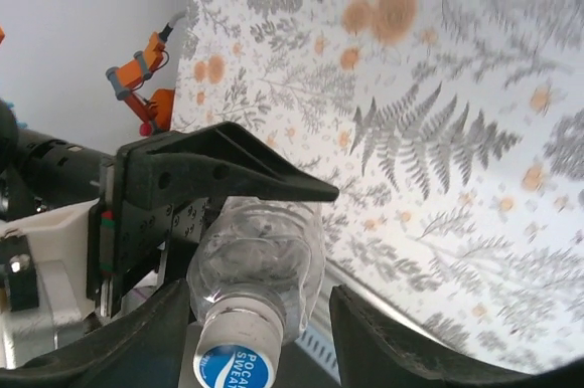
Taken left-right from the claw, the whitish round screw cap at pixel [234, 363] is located 0.8 centimeters left.
